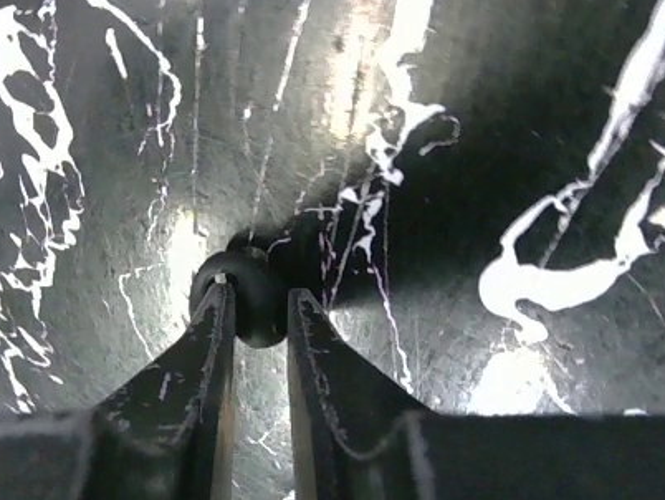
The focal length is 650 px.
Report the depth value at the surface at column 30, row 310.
0.214 m
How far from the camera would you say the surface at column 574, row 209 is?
0.114 m
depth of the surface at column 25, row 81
0.156 m
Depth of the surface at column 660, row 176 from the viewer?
0.105 m
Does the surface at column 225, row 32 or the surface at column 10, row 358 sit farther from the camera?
the surface at column 10, row 358
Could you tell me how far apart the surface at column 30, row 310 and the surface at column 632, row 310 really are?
0.183 m
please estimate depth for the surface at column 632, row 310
0.119 m
